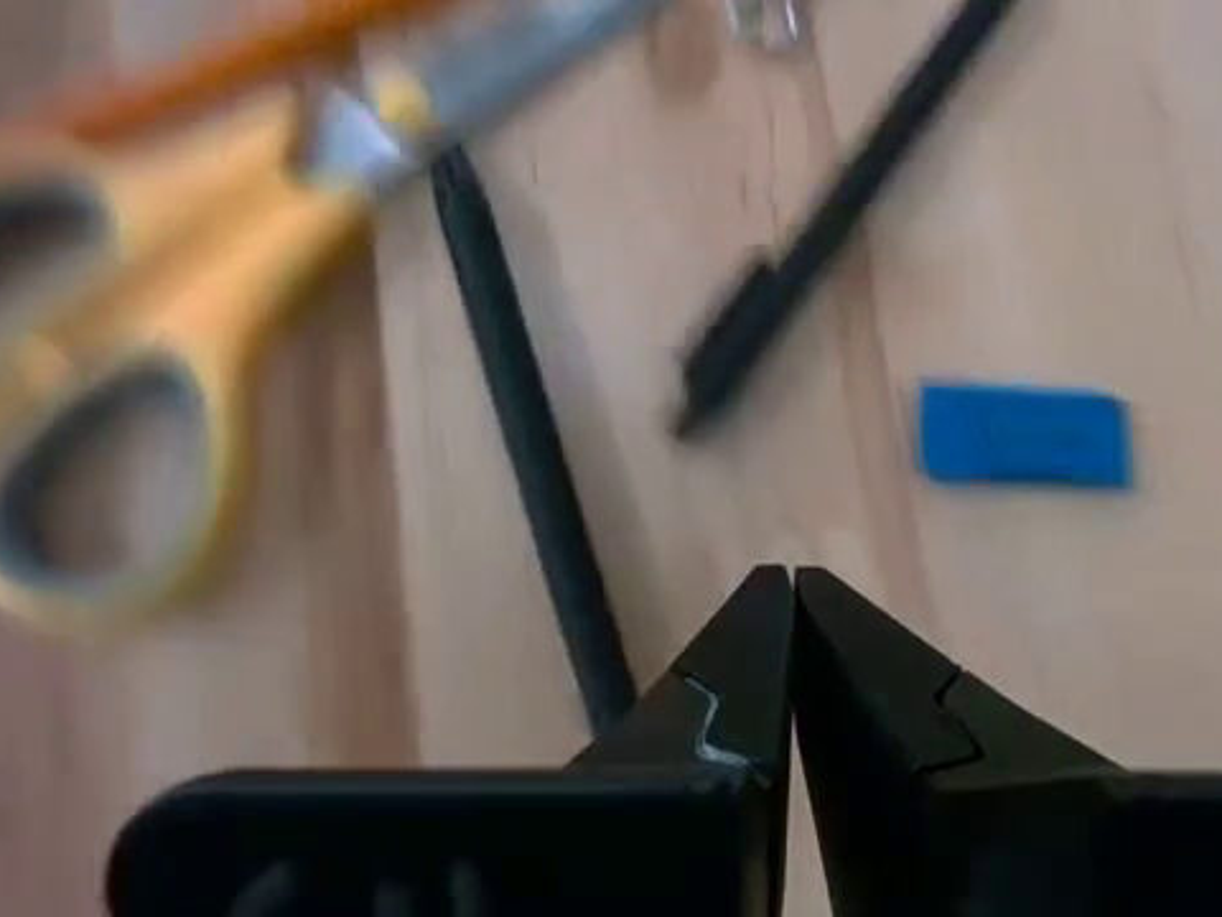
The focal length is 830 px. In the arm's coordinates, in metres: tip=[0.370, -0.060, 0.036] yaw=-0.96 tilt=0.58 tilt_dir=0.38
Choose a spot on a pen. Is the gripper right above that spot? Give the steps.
Pen: at (523, 459)
Going straight down, the gripper lands at: (749, 619)
Offset right in the image ≈ -0.042 m
Offset up in the image ≈ 0.028 m
Image right, in the arm's axes = (cos(yaw), sin(yaw)) = (cos(-0.96), sin(-0.96)) = (0.574, -0.819)
Image up, in the arm's axes = (-sin(yaw), cos(yaw)) = (0.819, 0.574)
Move = offset right × image right + offset up × image up = -0.042 × (0.574, -0.819) + 0.028 × (0.819, 0.574) = (-0.001, 0.050) m
New position = tip + move = (0.370, -0.060) + (-0.001, 0.050) = (0.369, -0.010) m
Length of the move = √((-0.001)² + 0.050²) = 0.050 m
Lined up (within 0.02 m)? 0.050 ≥ 0.02, so no
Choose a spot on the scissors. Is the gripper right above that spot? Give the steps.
Scissors: at (118, 383)
Going straight down, the gripper lands at: (749, 619)
Offset right in the image ≈ -0.109 m
Offset up in the image ≈ 0.038 m
Image right, in the arm's axes = (cos(yaw), sin(yaw)) = (cos(-0.96), sin(-0.96)) = (0.574, -0.819)
Image up, in the arm's axes = (-sin(yaw), cos(yaw)) = (0.819, 0.574)
Move = offset right × image right + offset up × image up = -0.109 × (0.574, -0.819) + 0.038 × (0.819, 0.574) = (-0.031, 0.111) m
New position = tip + move = (0.370, -0.060) + (-0.031, 0.111) = (0.339, 0.051) m
Length of the move = √((-0.031)² + 0.111²) = 0.115 m
Lined up (within 0.02 m)? 0.115 ≥ 0.02, so no
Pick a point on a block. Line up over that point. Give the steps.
Block: at (1027, 436)
Going straight down, the gripper lands at: (749, 619)
Offset right in the image ≈ 0.057 m
Offset up in the image ≈ 0.037 m
Image right, in the arm's axes = (cos(yaw), sin(yaw)) = (cos(-0.96), sin(-0.96)) = (0.574, -0.819)
Image up, in the arm's axes = (-sin(yaw), cos(yaw)) = (0.819, 0.574)
Move = offset right × image right + offset up × image up = 0.057 × (0.574, -0.819) + 0.037 × (0.819, 0.574) = (0.063, -0.025) m
New position = tip + move = (0.370, -0.060) + (0.063, -0.025) = (0.433, -0.085) m
Length of the move = √(0.063² + (-0.025)²) = 0.068 m
Lined up already (within 0.02 m)? 0.068 ≥ 0.02, so no
